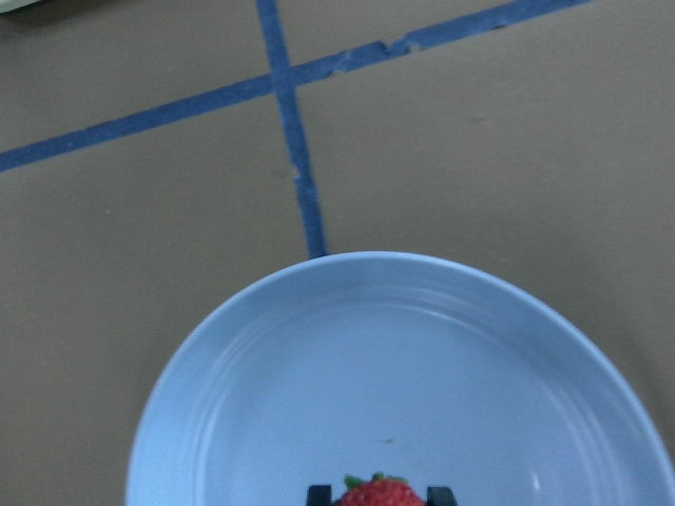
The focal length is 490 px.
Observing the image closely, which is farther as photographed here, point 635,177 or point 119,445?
point 119,445

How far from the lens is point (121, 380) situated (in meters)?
0.23

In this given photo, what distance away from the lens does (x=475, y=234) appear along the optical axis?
205 mm

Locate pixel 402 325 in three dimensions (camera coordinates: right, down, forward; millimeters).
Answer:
(26, 31, 202)

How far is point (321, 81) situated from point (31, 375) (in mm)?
200

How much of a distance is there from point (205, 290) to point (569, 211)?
0.16 metres

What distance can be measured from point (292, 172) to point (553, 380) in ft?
0.46

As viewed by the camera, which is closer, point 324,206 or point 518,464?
point 518,464

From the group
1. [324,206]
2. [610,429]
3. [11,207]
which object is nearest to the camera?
[610,429]

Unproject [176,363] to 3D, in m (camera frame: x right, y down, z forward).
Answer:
(-0.065, 0.045, 0.197)

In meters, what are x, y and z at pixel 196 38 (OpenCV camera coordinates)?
(-0.069, -0.104, 0.237)

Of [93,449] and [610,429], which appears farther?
[93,449]

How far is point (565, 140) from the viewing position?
0.20 m

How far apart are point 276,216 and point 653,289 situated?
158mm

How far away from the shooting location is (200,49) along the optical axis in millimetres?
236

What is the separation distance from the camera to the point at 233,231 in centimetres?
22.6

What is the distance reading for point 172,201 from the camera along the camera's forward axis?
0.23 meters

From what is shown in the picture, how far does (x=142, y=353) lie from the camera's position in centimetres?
22.9

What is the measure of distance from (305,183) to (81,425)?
157 mm

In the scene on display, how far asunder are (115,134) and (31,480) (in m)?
0.17

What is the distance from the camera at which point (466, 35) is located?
8.35 inches

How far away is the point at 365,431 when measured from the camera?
0.666 ft

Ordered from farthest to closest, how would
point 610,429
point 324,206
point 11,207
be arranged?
point 11,207 → point 324,206 → point 610,429
